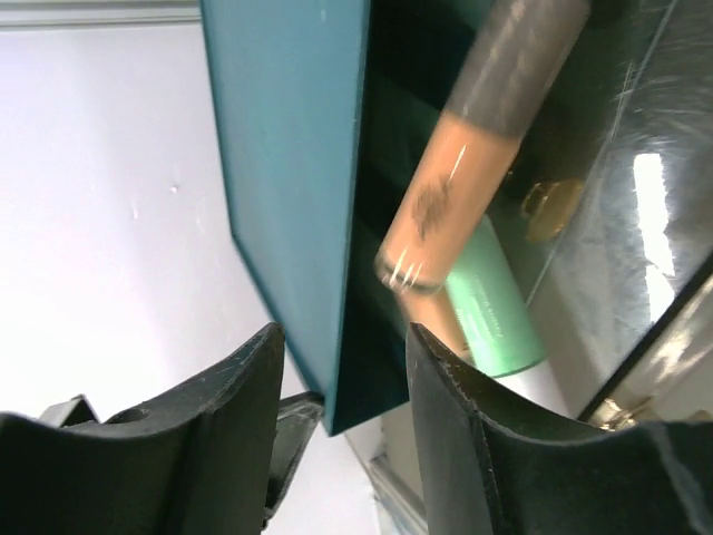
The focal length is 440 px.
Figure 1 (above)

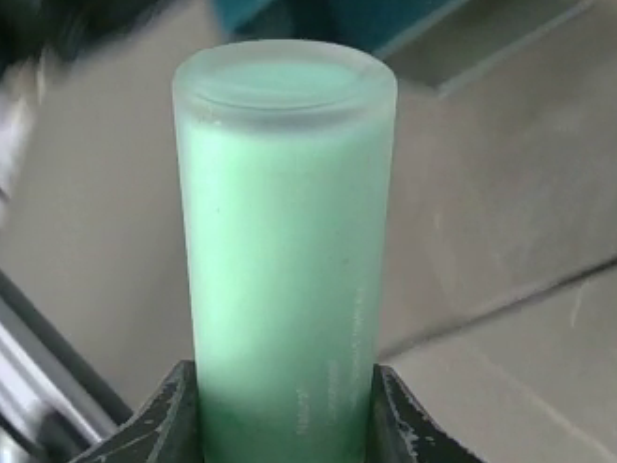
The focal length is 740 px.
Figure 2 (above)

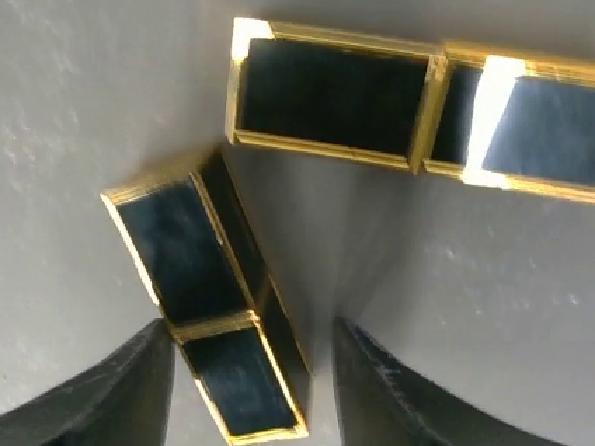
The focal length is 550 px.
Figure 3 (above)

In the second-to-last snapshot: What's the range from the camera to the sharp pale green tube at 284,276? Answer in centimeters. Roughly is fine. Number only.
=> 10
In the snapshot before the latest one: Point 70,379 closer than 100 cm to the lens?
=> Yes
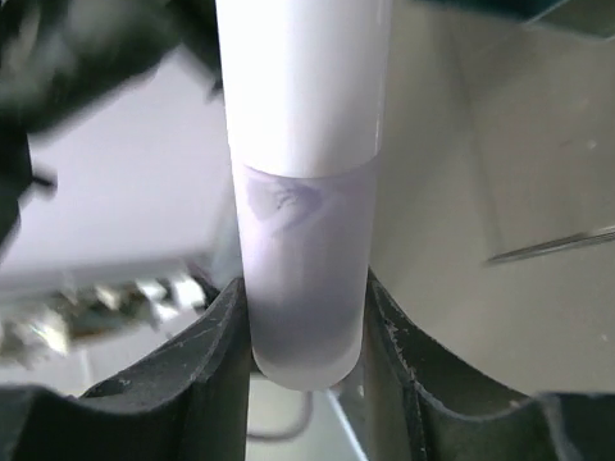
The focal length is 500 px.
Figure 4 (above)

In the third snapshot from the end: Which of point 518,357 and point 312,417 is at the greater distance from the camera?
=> point 518,357
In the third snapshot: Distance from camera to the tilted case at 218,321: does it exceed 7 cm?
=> Yes
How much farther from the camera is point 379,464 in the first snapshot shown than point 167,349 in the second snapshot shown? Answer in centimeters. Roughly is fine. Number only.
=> 25
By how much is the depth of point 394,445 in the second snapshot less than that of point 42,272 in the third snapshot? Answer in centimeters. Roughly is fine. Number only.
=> 5
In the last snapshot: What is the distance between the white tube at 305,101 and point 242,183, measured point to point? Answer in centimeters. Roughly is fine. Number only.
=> 3
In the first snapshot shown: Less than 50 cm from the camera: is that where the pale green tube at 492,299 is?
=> Yes
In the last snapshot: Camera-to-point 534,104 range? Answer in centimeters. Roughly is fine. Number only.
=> 33
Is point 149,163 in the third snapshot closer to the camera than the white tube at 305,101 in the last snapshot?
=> No
